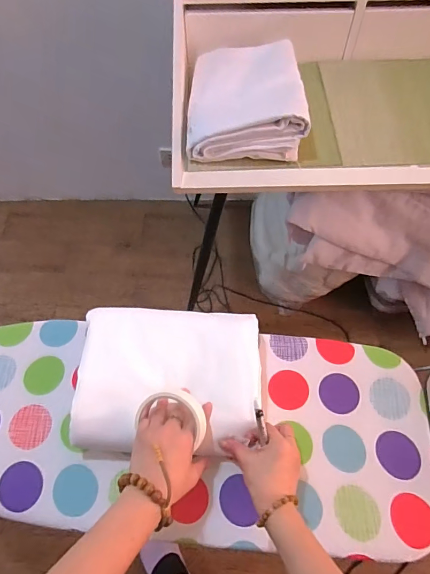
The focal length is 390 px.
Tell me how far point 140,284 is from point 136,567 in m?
0.88

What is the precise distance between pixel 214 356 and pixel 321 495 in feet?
0.79

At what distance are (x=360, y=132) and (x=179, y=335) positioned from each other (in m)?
0.57

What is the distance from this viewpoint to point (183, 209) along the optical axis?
1.62 m

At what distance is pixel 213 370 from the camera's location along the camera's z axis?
56.7 cm

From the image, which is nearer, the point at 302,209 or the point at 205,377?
the point at 205,377

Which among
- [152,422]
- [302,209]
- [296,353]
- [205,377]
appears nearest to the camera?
[152,422]

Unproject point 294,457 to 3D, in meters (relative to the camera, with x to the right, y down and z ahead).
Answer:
(0.103, 0.218, 0.506)

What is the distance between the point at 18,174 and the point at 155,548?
1454 mm

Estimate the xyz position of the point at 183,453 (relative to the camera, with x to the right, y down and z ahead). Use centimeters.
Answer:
(-3.8, 20.0, 47.4)

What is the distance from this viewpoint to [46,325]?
0.67m

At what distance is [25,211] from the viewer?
5.323 feet

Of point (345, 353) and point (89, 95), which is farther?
point (89, 95)

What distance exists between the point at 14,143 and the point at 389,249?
1434mm

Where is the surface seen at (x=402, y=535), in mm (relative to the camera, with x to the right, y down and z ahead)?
(250, 331, 524)

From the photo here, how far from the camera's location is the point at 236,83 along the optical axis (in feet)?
2.67

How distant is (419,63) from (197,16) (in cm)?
51.4

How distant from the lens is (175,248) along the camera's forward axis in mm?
1562

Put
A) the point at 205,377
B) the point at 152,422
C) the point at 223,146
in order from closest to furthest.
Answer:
the point at 152,422
the point at 205,377
the point at 223,146

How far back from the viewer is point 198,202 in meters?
1.61

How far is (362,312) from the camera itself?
138.5cm

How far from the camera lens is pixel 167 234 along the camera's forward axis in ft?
5.20
